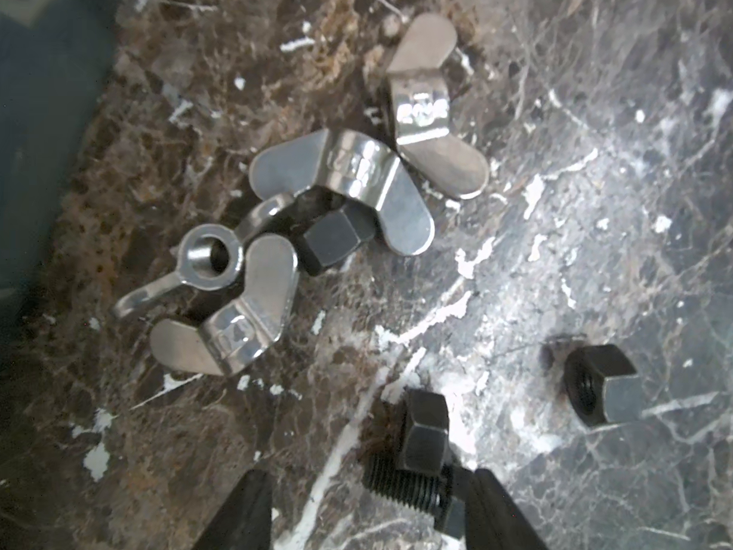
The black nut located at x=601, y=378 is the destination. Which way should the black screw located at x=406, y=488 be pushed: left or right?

Right.

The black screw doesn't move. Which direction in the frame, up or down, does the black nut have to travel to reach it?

Down.

